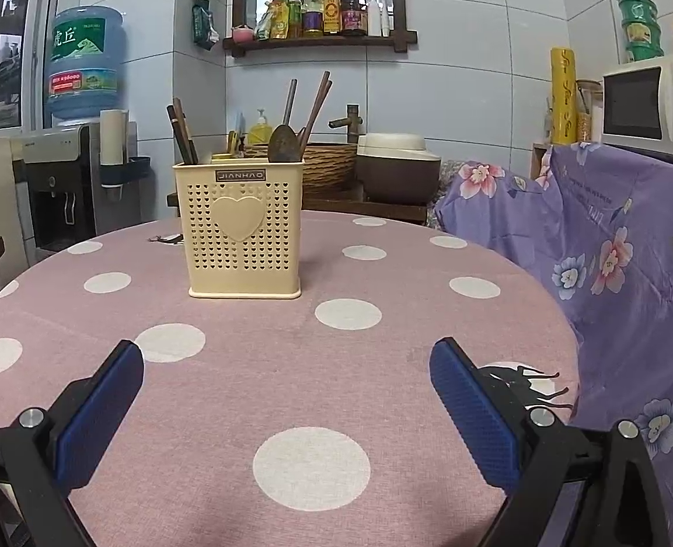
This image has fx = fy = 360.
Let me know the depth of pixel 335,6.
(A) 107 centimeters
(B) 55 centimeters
(A)
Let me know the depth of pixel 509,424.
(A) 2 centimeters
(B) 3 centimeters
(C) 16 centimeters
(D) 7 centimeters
(D)
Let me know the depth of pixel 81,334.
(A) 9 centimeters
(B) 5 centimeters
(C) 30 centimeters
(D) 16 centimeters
(C)
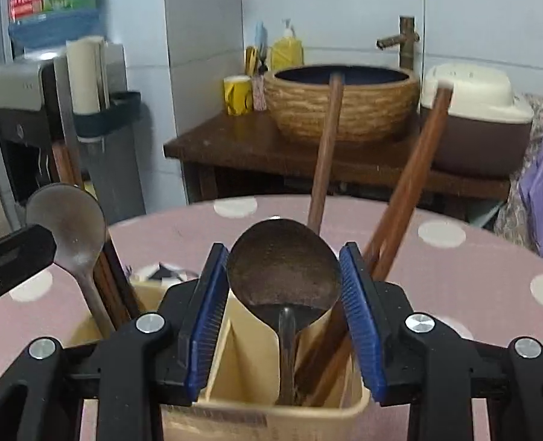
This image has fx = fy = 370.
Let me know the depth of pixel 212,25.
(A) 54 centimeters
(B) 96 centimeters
(B)
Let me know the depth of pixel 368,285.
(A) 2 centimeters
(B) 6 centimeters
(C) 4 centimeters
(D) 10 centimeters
(D)
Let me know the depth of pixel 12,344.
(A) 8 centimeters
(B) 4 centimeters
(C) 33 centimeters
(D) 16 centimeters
(C)
